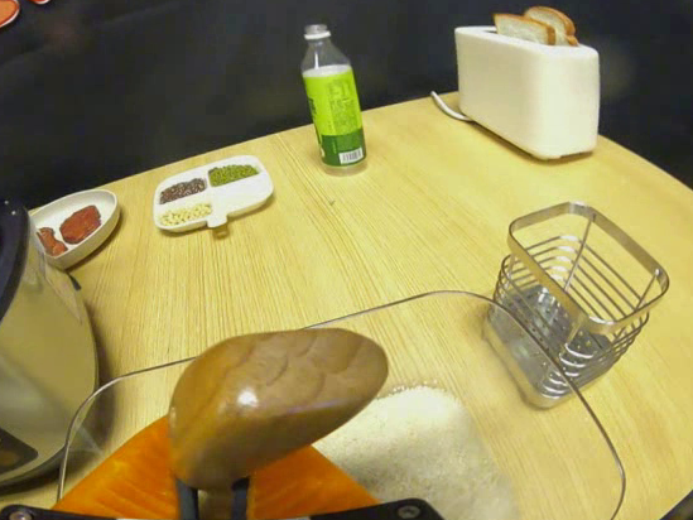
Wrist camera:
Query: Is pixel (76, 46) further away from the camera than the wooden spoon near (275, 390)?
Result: yes
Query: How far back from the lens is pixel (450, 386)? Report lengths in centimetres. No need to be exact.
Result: Somewhere near 26 cm.
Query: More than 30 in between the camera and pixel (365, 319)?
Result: no
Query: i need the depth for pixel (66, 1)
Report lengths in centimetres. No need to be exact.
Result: Roughly 39 cm from the viewpoint.
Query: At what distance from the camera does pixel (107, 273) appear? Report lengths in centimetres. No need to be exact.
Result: Estimated at 40 cm.
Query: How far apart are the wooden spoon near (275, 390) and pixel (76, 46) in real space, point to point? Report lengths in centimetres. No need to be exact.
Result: roughly 69 cm
